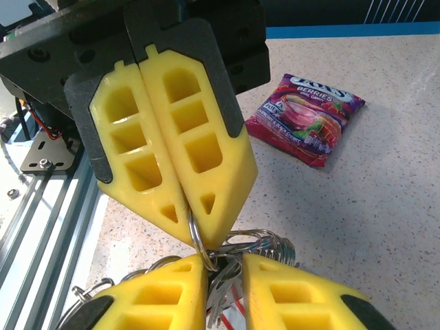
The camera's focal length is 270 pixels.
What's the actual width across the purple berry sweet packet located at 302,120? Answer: Something like 0.114 meters.
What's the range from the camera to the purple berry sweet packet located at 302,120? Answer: Its depth is about 0.370 meters.
